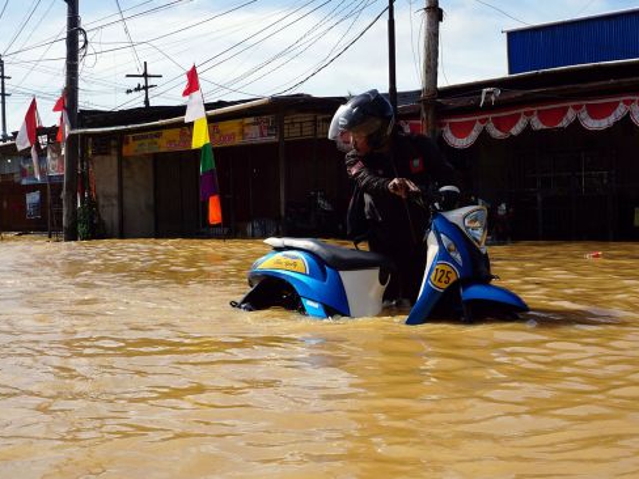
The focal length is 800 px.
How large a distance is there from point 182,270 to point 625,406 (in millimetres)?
7644

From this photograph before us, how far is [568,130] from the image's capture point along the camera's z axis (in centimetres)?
1521

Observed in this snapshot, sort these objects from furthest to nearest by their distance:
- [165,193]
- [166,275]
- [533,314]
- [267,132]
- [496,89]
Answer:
1. [165,193]
2. [267,132]
3. [496,89]
4. [166,275]
5. [533,314]

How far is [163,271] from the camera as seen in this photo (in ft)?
32.7

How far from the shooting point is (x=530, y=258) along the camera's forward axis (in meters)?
10.4

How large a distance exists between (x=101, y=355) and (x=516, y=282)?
442 centimetres

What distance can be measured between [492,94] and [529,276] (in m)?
6.67

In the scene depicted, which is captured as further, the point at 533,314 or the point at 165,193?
the point at 165,193

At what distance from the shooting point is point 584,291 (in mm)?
6569

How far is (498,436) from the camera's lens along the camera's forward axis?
8.69 ft

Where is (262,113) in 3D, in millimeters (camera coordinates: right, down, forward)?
(-1218, -2704, 17182)

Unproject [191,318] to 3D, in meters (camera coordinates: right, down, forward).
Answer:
(-0.89, 0.55, 5.60)

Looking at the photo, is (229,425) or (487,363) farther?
(487,363)

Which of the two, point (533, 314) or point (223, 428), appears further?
point (533, 314)

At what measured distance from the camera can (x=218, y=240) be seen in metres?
18.2

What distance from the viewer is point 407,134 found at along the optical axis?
5.19 m

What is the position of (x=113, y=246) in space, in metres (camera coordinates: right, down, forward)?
(-4.30, 0.15, 16.79)

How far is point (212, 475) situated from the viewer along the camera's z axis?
7.72 feet

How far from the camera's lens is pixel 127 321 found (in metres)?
5.55

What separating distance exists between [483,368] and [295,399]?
3.22 feet

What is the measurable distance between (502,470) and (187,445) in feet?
3.35

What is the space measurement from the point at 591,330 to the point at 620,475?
8.22ft

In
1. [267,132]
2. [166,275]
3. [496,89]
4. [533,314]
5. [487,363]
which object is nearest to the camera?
[487,363]
